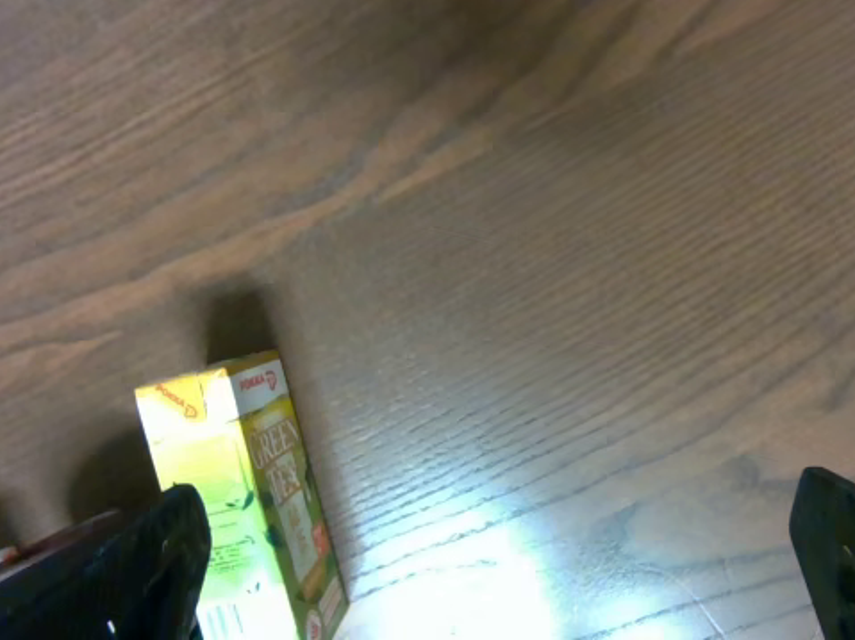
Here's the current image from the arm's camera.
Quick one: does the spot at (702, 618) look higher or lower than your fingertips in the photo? lower
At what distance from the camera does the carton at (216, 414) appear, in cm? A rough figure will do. about 22 cm
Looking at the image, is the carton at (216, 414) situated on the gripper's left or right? left
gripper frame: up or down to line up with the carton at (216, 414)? down
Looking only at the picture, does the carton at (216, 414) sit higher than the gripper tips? yes
